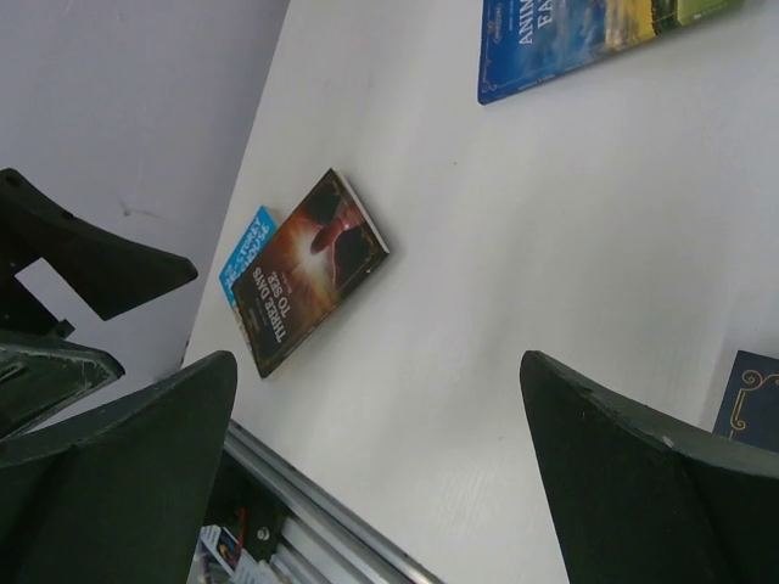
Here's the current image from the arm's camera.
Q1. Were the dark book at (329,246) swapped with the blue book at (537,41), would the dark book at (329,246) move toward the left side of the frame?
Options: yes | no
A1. no

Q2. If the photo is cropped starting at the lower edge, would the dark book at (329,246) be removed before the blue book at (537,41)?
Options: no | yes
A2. yes

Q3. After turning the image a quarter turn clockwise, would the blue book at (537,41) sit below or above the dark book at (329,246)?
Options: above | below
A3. below

